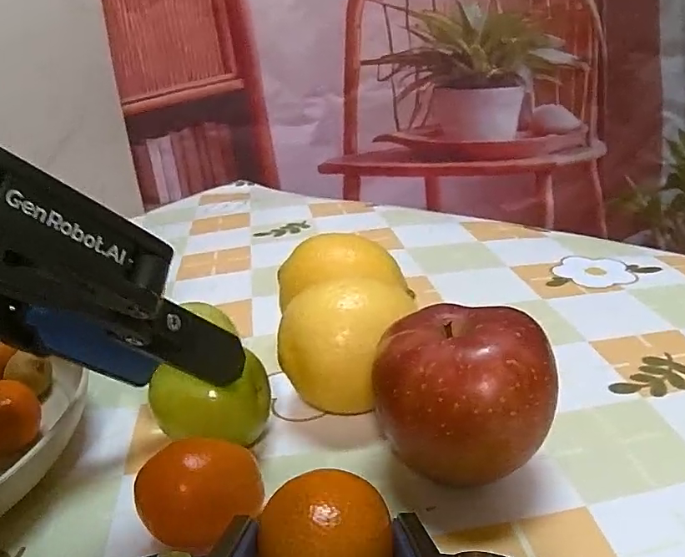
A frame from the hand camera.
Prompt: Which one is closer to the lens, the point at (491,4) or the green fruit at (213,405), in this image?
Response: The green fruit at (213,405).

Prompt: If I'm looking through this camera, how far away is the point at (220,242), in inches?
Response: About 20.2 in.

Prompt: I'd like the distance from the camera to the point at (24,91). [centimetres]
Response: About 112.8 cm.

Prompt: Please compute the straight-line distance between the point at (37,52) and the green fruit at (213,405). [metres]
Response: About 1.171 m.

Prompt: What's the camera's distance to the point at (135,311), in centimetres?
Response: About 15.2 cm.

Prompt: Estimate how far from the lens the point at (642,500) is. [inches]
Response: About 7.4 in.

